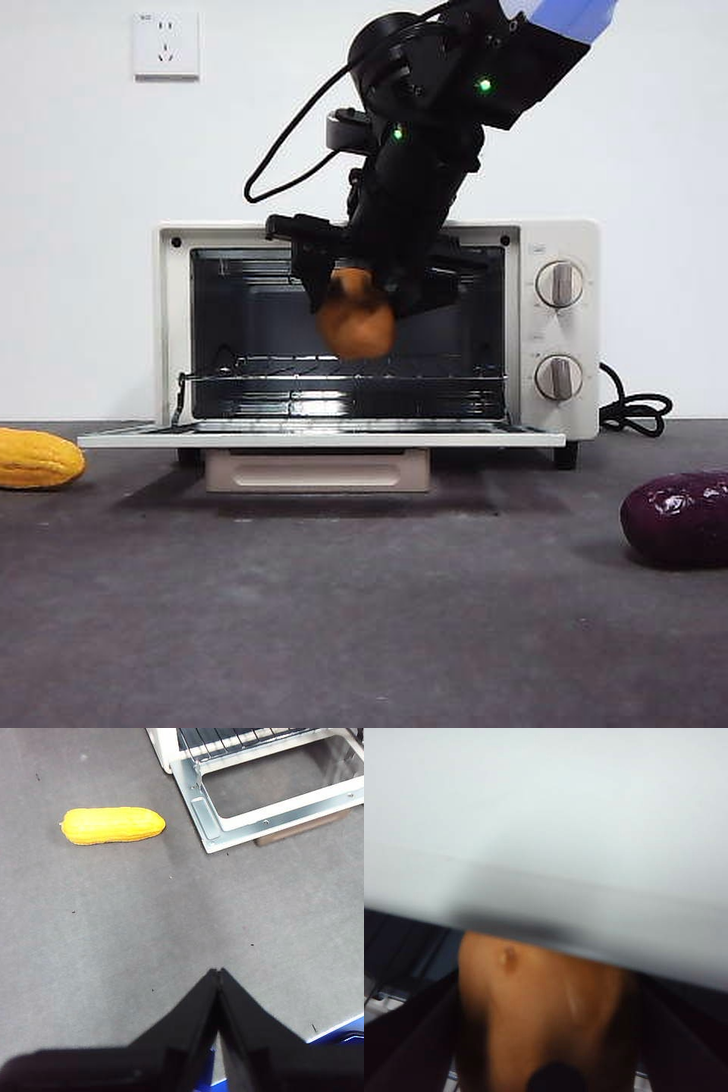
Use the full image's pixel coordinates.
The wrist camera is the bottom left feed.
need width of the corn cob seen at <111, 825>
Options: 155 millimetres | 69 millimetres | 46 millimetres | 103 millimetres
46 millimetres
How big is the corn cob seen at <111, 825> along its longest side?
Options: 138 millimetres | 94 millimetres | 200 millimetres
138 millimetres
